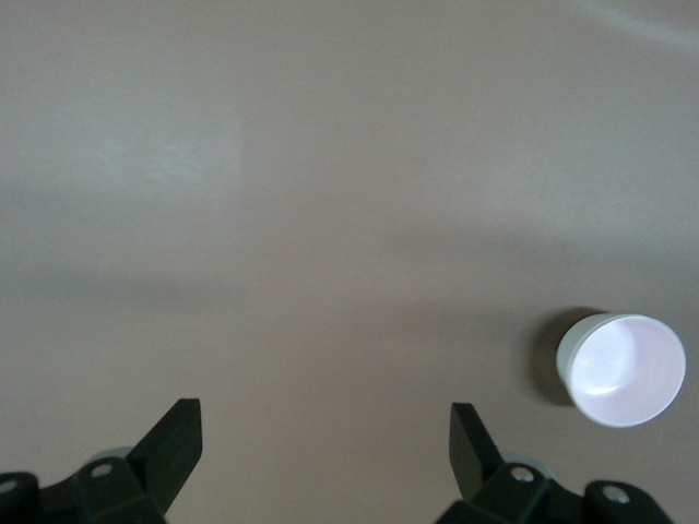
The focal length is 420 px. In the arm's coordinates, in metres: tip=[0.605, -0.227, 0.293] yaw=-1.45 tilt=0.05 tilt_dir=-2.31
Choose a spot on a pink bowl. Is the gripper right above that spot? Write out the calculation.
Pink bowl: pixel (622, 367)
Where the gripper would land: (334, 290)
Error right in the image ≈ 0.312 m
Error up in the image ≈ -0.092 m
Image right, in the arm's axes = (cos(yaw), sin(yaw)) = (cos(-1.45), sin(-1.45)) = (0.121, -0.993)
Image up, in the arm's axes = (-sin(yaw), cos(yaw)) = (0.993, 0.121)
Move = error right × image right + error up × image up = 0.312 × (0.121, -0.993) + (-0.092) × (0.993, 0.121) = (-0.054, -0.321) m
New position = tip + move = (0.605, -0.227) + (-0.054, -0.321) = (0.551, -0.548) m
Distance to move = √((-0.054)² + (-0.321)²) = 0.326 m
Lined up (within 0.02 m)? 0.326 ≥ 0.02, so no
